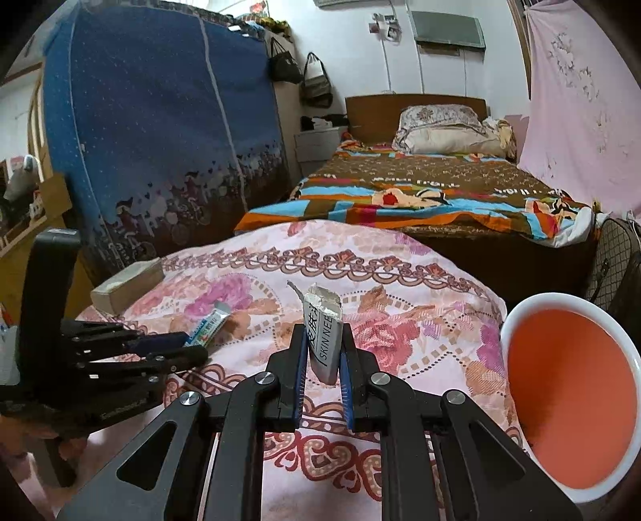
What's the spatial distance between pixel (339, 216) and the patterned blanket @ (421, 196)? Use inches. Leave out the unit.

14.3

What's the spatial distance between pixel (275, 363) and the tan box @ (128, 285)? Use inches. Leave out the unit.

13.4

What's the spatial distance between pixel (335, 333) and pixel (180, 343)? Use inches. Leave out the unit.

6.3

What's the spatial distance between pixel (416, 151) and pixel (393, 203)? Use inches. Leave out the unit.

46.3

